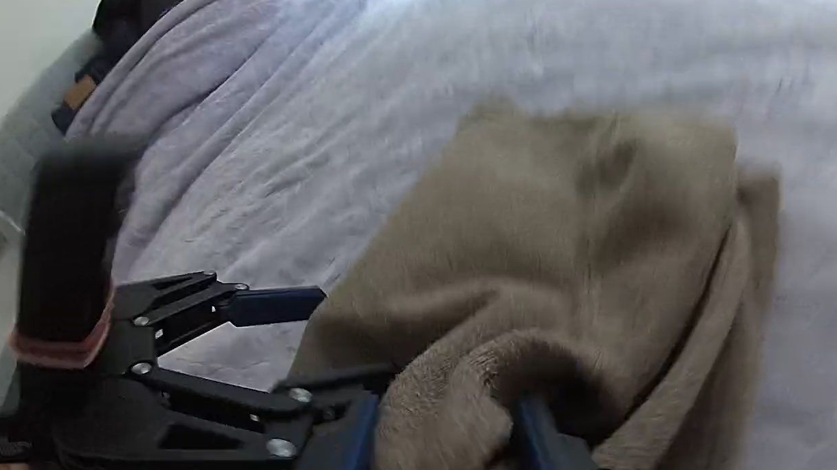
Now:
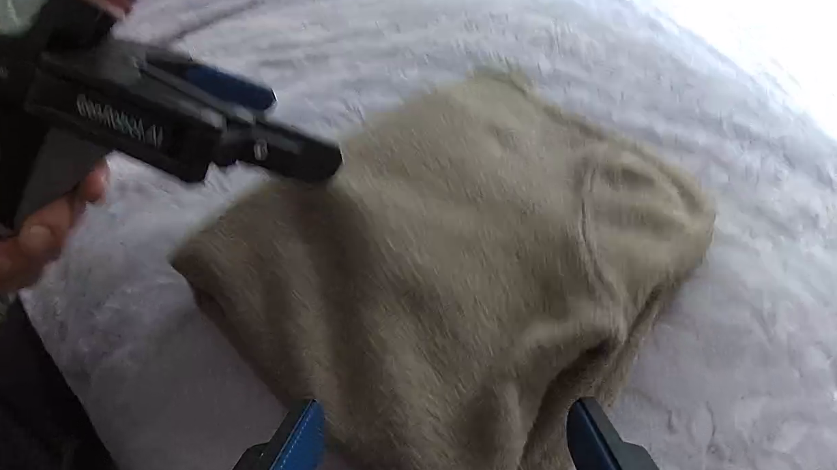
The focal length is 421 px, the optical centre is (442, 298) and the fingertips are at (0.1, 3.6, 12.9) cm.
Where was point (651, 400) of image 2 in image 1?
[787, 414]
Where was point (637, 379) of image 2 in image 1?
[767, 396]
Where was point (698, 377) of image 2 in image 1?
[825, 366]
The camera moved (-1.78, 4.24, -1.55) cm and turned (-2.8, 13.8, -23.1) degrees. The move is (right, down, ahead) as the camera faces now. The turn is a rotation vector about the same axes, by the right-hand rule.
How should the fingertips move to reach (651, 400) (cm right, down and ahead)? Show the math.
Match in image 1: (787, 414)
Lens distortion: too large to triangulate
Depth ≈ 17.7 cm
Right of the camera ≈ 9.8 cm
Down from the camera ≈ 4.9 cm
Offset = (right, down, depth) - fingertips = (9.8, 4.9, 17.7) - (0.1, 3.6, 12.9) = (9.7, 1.3, 4.8) cm
Between the fingers? no
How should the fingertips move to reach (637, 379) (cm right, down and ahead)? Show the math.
Match in image 1: (767, 396)
Lens distortion: too large to triangulate
Depth ≈ 18.5 cm
Right of the camera ≈ 9.4 cm
Down from the camera ≈ 3.9 cm
Offset = (right, down, depth) - fingertips = (9.4, 3.9, 18.5) - (0.1, 3.6, 12.9) = (9.3, 0.3, 5.6) cm
Between the fingers? no
